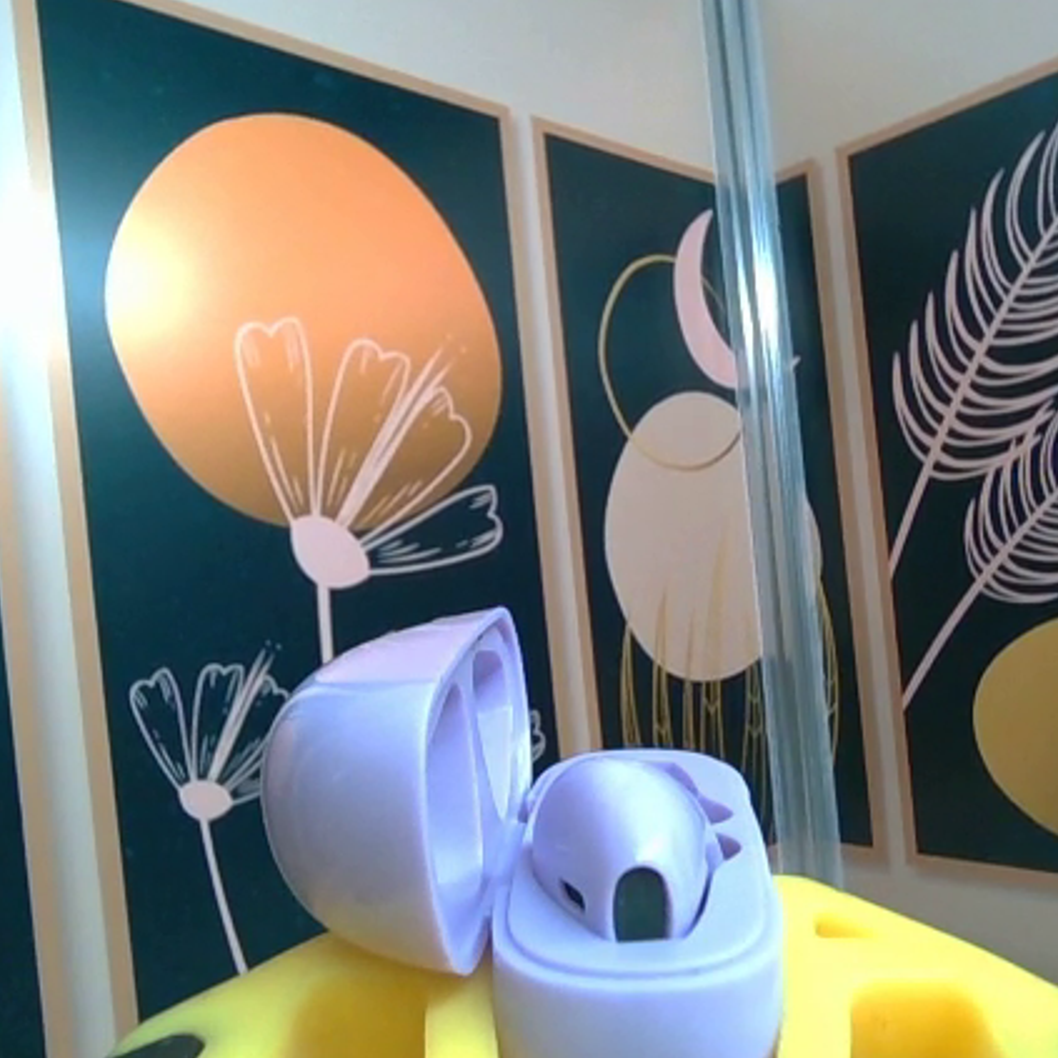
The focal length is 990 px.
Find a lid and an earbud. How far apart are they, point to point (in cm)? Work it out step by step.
Lid: at (396, 774), depth ≈ 6.3 cm
Earbud: at (624, 851), depth ≈ 6.4 cm
Gap across the image ≈ 1.5 cm
Depth gap = 6.4 - 6.3 = 0.1 cm
Total distance = √(gap across the image² + depth gap²) = √(1.5² + 0.1²) = 1.5 cm
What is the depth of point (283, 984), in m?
0.070
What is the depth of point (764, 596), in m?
0.915
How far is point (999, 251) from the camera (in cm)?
76.8
